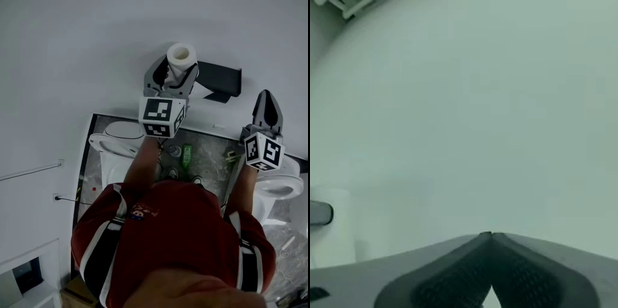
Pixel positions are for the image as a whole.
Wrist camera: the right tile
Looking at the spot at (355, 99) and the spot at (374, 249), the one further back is the spot at (355, 99).
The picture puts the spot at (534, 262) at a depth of 69 millimeters.
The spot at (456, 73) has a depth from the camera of 346 millimeters.
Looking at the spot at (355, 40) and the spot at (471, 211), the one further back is the spot at (355, 40).
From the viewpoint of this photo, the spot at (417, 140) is 320 millimeters away.
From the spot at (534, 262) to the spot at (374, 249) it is 294 millimeters.
